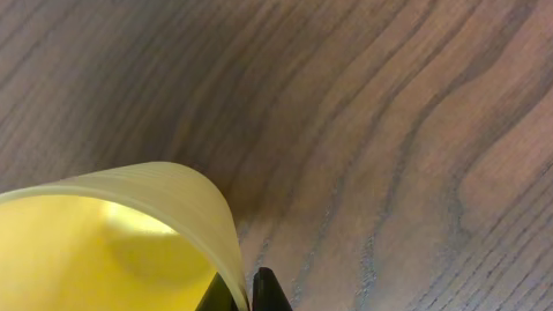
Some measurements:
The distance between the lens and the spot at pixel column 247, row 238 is 6.1 inches.
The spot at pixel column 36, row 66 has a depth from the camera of 6.9 inches.
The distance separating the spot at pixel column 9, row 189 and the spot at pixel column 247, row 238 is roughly 4.8 inches.
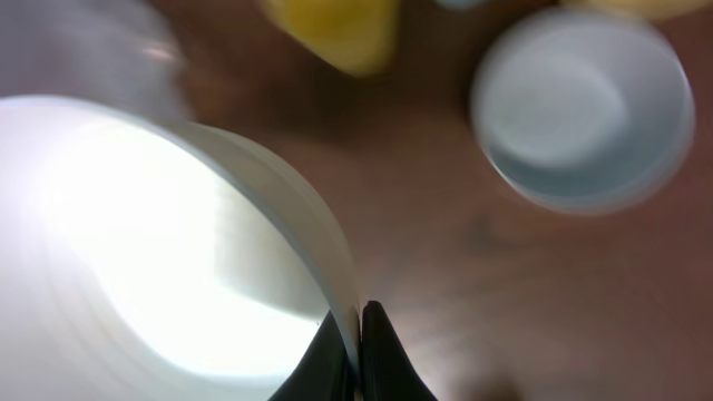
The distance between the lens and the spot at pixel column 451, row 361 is 11.1 inches.
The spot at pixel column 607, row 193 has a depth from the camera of 9.9 inches.
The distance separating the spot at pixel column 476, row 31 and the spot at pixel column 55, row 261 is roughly 11.5 inches.
